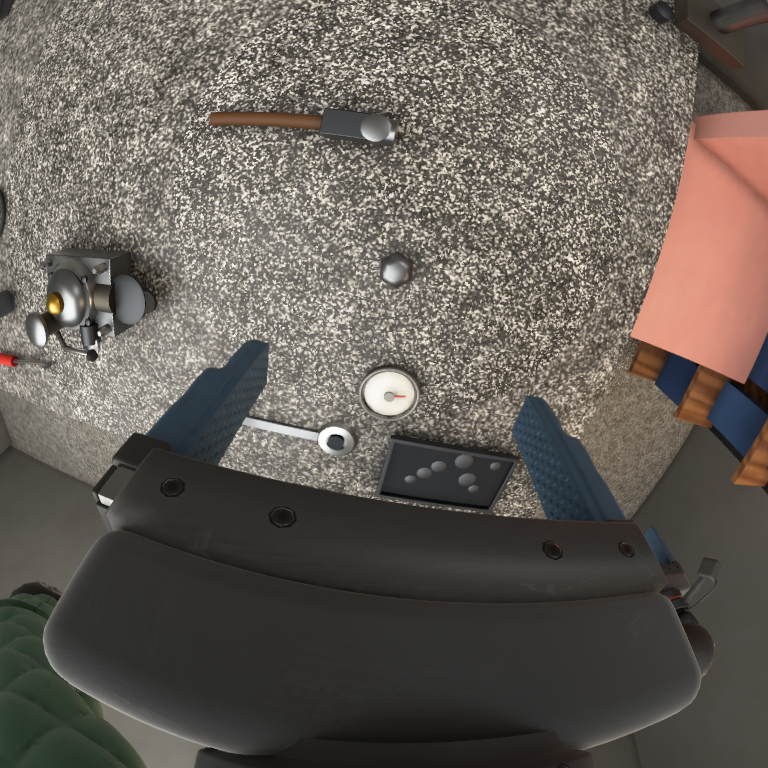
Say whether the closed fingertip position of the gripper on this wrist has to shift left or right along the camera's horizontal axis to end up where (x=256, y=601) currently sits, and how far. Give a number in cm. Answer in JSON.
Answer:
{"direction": "left", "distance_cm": 2.3}

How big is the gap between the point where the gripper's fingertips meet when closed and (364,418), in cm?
44.1

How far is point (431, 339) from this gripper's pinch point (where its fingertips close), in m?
0.379

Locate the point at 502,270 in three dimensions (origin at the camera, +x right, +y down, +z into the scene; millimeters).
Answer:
(162, -155, 467)

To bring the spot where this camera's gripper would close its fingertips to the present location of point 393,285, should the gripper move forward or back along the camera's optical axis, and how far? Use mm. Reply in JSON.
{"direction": "forward", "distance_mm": 317}

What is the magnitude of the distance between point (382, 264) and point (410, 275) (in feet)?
0.129

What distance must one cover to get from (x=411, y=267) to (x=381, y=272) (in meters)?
0.040

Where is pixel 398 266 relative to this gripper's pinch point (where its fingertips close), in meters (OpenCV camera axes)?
(0.013, -0.154, 0.302)

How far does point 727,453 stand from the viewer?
1.221 m

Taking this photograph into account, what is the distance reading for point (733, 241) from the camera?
1.677 ft

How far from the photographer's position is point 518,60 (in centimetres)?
32.3

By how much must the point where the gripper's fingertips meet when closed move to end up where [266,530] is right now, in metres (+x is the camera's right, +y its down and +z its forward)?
(-0.025, 0.021, -0.099)

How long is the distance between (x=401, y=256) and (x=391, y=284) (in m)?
0.040

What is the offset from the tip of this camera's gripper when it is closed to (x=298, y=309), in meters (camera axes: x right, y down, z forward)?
(-0.128, -0.108, 0.353)

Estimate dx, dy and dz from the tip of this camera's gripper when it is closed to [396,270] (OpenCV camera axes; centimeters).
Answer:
(1.0, -14.9, 30.5)

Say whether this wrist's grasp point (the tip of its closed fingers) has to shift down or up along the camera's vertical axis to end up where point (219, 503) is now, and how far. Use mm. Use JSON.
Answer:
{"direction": "down", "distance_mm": 18}

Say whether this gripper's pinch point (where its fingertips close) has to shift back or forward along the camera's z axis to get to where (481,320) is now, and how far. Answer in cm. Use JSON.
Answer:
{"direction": "forward", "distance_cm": 35.1}

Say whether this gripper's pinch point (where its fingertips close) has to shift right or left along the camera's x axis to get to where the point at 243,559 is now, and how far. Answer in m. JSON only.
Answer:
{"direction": "left", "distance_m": 0.027}

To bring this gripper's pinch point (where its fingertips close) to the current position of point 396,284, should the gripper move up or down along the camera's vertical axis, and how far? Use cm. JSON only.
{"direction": "up", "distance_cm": 13.3}

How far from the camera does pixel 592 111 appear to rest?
0.345 metres
